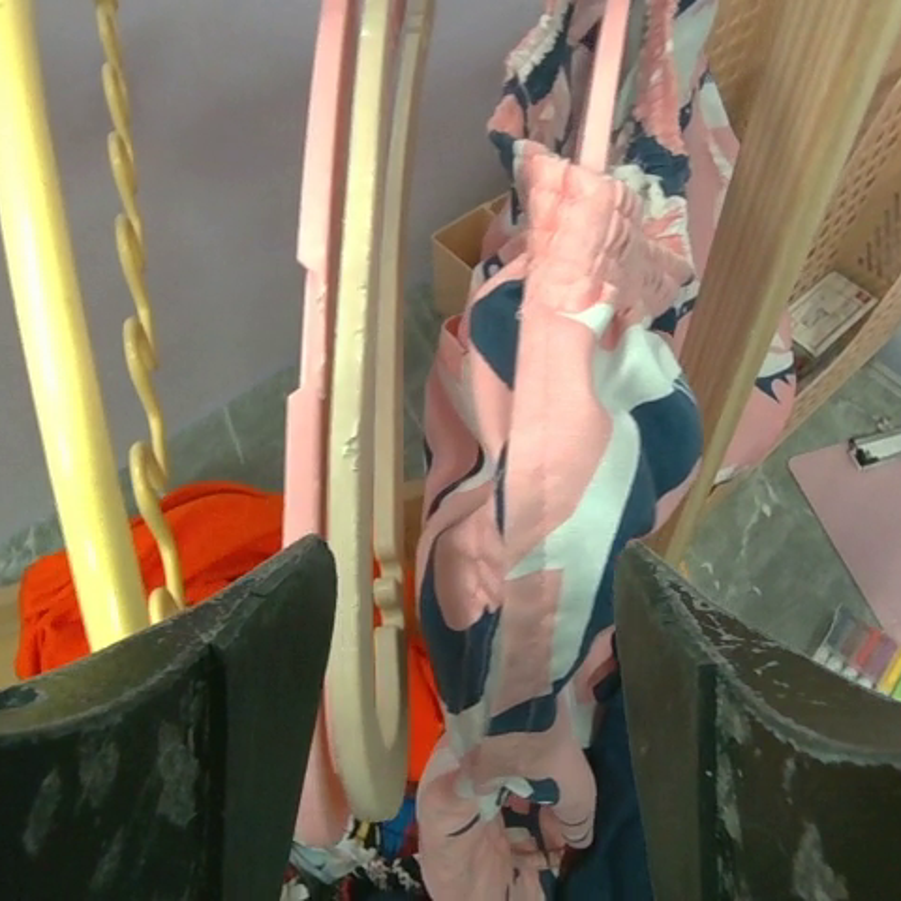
1. To narrow the gripper's gap from the orange garment at x=224, y=515, is a move to the left or to the right needed?
Left
2. The cloth at x=560, y=408 is fixed in place; which horizontal direction should the orange garment at x=224, y=515 be shifted to reach it?
Right
3. To get the cloth at x=560, y=408 over to the orange garment at x=224, y=515, would it have to move closer to the camera or farther from the camera?
Farther
